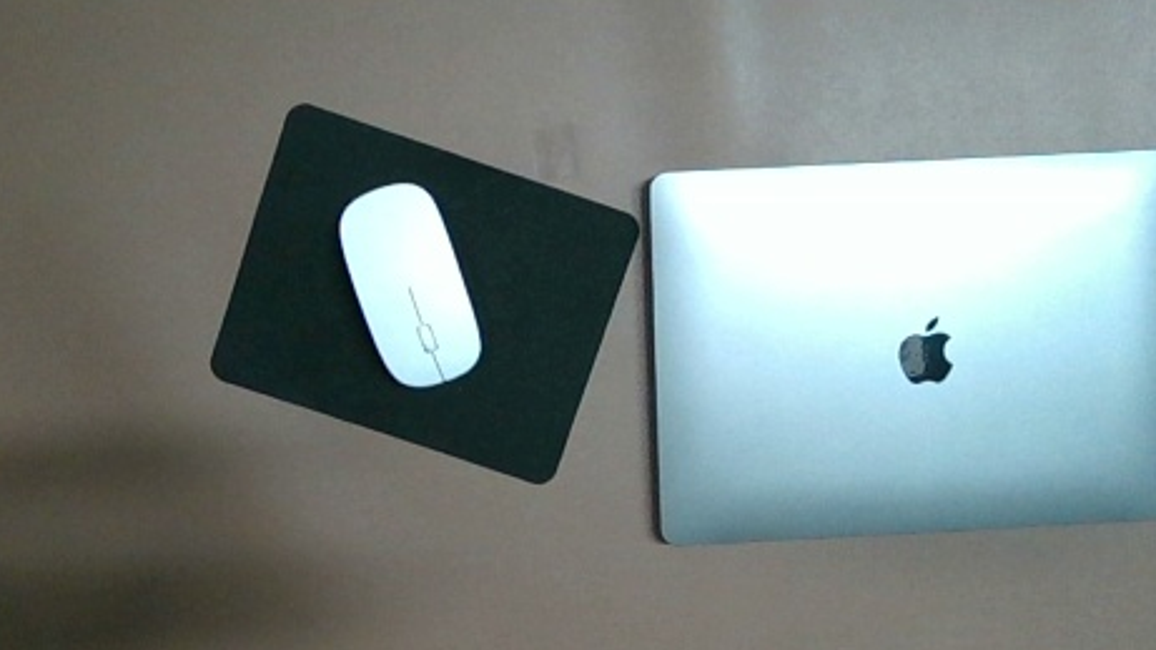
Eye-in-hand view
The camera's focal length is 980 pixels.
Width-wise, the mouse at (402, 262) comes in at 6 centimetres.
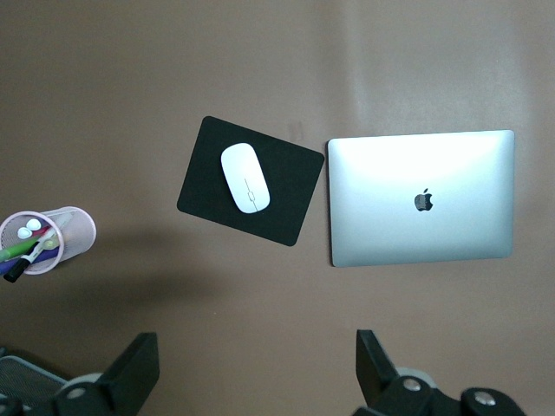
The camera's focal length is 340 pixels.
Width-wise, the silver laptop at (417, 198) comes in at 21 centimetres.
